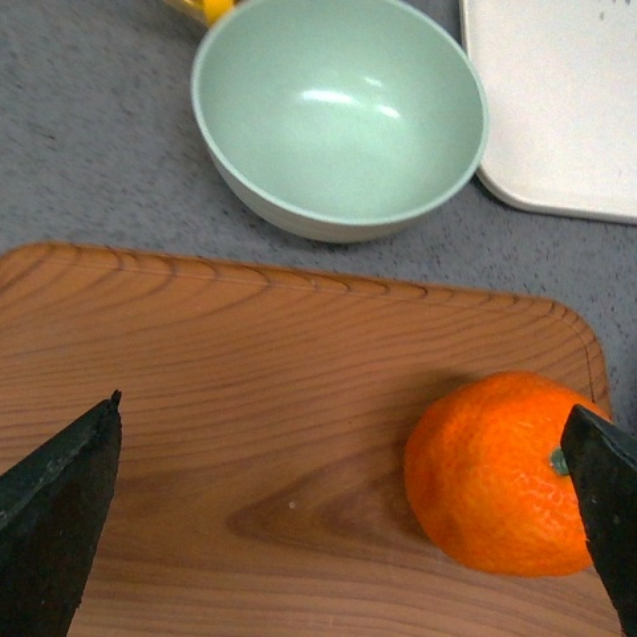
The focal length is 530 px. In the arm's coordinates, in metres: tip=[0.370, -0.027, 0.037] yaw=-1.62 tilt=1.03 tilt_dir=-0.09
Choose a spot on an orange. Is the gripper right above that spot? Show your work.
Orange: at (490, 498)
Spot straight below the gripper: (282, 527)
Offset right in the image ~ 0.059 m
Offset up in the image ~ 0.000 m
Image right, in the arm's axes = (cos(yaw), sin(yaw)) = (cos(-1.62), sin(-1.62)) = (-0.049, -0.999)
Image up, in the arm's axes = (-sin(yaw), cos(yaw)) = (0.999, -0.049)
Move = offset right * image right + offset up * image up = 0.059 * (-0.049, -0.999) + 0.000 * (0.999, -0.049) = (-0.003, -0.059) m
New position = tip + move = (0.370, -0.027) + (-0.003, -0.059) = (0.367, -0.086) m
Distance to move = sqrt((-0.003)**2 + (-0.059)**2) = 0.059 m
Lined up (within 0.02 m)? 0.059 >= 0.02, so no
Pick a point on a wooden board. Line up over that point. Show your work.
Wooden board: at (278, 385)
Spot straight below the gripper: (282, 527)
Offset right in the image ~ -0.004 m
Offset up in the image ~ 0.058 m
Image right, in the arm's axes = (cos(yaw), sin(yaw)) = (cos(-1.62), sin(-1.62)) = (-0.049, -0.999)
Image up, in the arm's axes = (-sin(yaw), cos(yaw)) = (0.999, -0.049)
Move = offset right * image right + offset up * image up = -0.004 * (-0.049, -0.999) + 0.058 * (0.999, -0.049) = (0.058, 0.001) m
New position = tip + move = (0.370, -0.027) + (0.058, 0.001) = (0.428, -0.026) m
Distance to move = sqrt(0.058**2 + 0.001**2) = 0.058 m
Lined up to begin with (within 0.02 m)? 0.058 >= 0.02, so no
